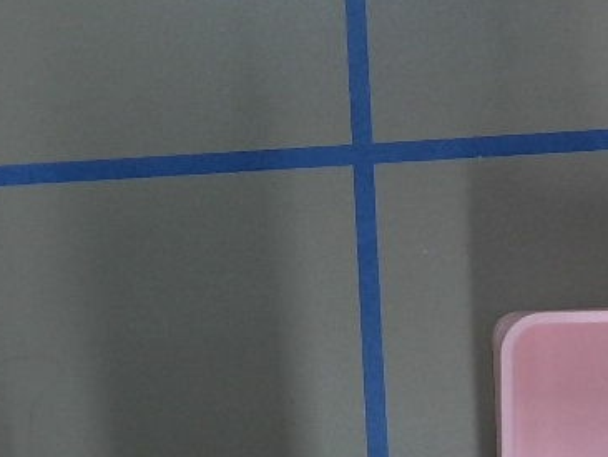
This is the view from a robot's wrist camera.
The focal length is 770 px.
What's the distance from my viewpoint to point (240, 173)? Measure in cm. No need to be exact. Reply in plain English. Its depth is about 38 cm.
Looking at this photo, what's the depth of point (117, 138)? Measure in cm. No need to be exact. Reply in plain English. Around 39 cm.
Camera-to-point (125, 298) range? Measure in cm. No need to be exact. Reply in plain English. Point (125, 298) sits about 38 cm away.
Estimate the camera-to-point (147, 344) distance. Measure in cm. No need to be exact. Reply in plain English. Depth: 38 cm.
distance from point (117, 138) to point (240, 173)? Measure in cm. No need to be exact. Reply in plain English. Looks like 6 cm.
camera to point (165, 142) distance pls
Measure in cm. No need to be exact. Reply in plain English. Point (165, 142) sits about 38 cm away.
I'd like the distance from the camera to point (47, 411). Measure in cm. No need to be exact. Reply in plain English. Roughly 39 cm from the viewpoint.
